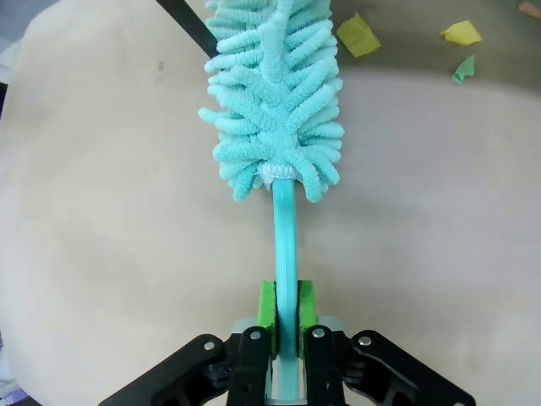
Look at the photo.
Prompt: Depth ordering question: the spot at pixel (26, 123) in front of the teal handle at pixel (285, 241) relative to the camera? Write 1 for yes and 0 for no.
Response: 0

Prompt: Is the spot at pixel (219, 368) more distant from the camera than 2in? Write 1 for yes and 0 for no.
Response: 1

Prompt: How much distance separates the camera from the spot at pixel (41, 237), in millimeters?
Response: 278

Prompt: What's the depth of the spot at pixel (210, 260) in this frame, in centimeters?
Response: 22.6

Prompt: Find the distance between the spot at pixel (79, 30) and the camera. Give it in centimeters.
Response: 27.6

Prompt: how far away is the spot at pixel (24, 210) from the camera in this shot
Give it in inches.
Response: 11.4

